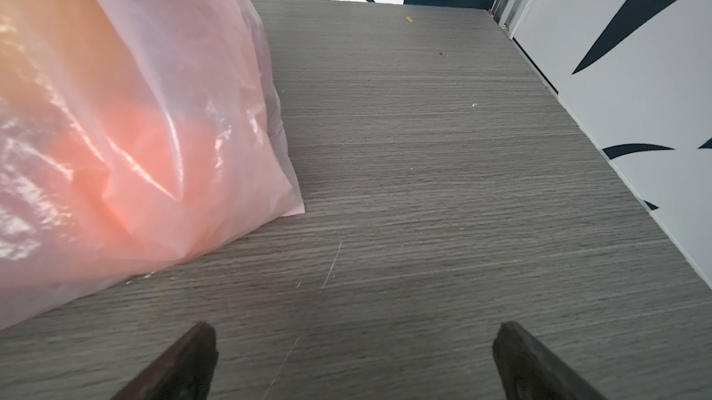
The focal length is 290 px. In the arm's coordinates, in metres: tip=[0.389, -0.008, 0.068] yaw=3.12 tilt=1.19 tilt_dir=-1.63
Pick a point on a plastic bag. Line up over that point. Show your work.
Plastic bag: at (94, 131)
Spot straight below the gripper: (355, 369)
Gap right in the picture ≈ -0.087 m
Gap up in the picture ≈ 0.040 m
Picture right, in the arm's axes = (cos(yaw), sin(yaw)) = (cos(3.12), sin(3.12)) = (-1.000, 0.022)
Picture up, in the arm's axes = (-sin(yaw), cos(yaw)) = (-0.022, -1.000)
Move = gap right × picture right + gap up × picture up = -0.087 × (-1.000, 0.022) + 0.040 × (-0.022, -1.000) = (0.086, -0.042) m
Target = tip + move = (0.389, -0.008) + (0.086, -0.042) = (0.475, -0.050) m
Length of the move = √(0.086² + (-0.042)²) = 0.096 m
Lined up already (within 0.02 m)? 0.096 ≥ 0.02, so no
